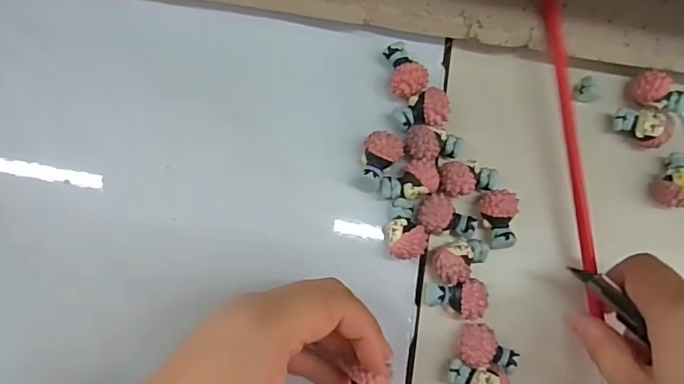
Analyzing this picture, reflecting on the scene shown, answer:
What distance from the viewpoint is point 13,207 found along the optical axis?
0.236 m

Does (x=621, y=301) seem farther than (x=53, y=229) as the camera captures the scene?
No

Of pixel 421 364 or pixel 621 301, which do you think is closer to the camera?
pixel 621 301

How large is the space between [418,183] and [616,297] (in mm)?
103

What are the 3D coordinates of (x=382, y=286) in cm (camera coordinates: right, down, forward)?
(2.1, 4.9, 24.7)

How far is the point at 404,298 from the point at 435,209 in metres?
0.049

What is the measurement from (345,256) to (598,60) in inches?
6.78

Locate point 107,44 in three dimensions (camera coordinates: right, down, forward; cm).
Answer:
(-12.1, -7.6, 25.1)

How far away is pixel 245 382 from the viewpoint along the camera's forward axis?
0.175 meters

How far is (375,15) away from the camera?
0.828 ft

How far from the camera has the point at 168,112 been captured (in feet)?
0.829

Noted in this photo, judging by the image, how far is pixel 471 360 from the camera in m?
0.227

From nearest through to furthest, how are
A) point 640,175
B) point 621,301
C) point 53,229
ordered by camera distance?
point 621,301, point 53,229, point 640,175

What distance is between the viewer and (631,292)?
0.209 m

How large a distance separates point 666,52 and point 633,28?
0.022 meters

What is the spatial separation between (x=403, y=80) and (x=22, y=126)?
0.635 feet

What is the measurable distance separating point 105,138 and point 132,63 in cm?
4.1

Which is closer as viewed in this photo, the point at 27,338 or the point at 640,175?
the point at 27,338

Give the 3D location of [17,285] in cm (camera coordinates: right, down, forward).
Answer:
(-15.4, 4.4, 23.0)

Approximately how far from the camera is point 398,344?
9.48 inches

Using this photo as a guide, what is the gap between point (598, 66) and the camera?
0.260m

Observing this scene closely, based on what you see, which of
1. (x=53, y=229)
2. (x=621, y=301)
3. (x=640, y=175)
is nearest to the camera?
(x=621, y=301)

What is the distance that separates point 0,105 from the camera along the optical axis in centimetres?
24.7
